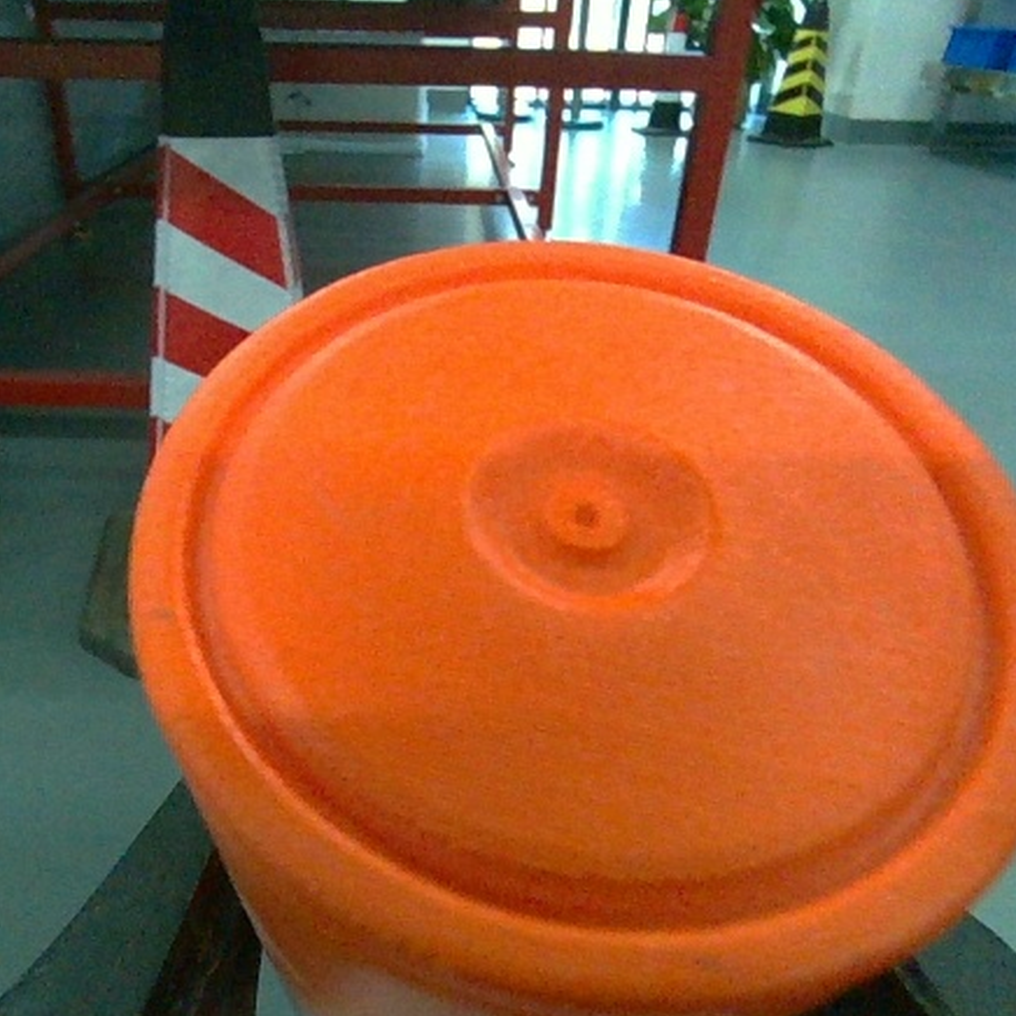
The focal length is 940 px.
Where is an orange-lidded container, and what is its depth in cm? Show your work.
Position in the image: (597, 614)
Edge pixels: (402, 259), (794, 1014)
Span in the image = sqrt((794 - 402)**2 + (1014 - 259)**2) = 851 px
True span ~ 6.0 cm
Depth = focal length * true span / span in the image = 940 * 6.0 / 851 = 6.6 cm
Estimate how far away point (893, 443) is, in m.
0.062
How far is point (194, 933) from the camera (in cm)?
7.0
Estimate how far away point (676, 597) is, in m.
0.062
